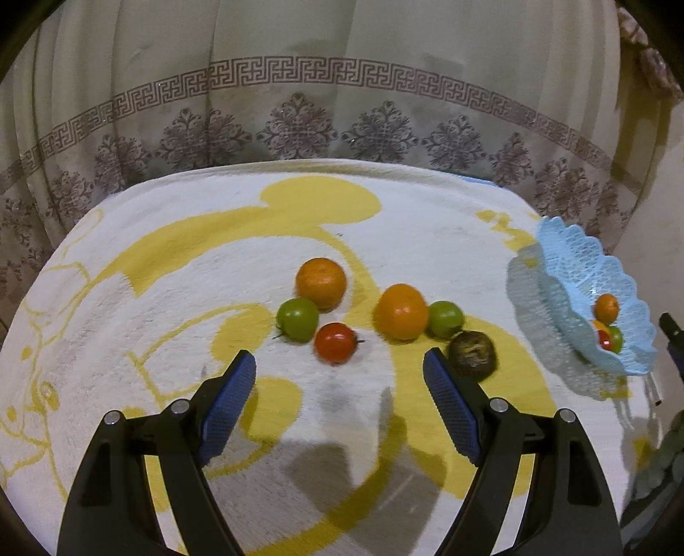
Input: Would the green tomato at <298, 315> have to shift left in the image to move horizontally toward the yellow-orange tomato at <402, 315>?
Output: no
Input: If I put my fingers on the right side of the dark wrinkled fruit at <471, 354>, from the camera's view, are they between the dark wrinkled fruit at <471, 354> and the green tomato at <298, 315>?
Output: no
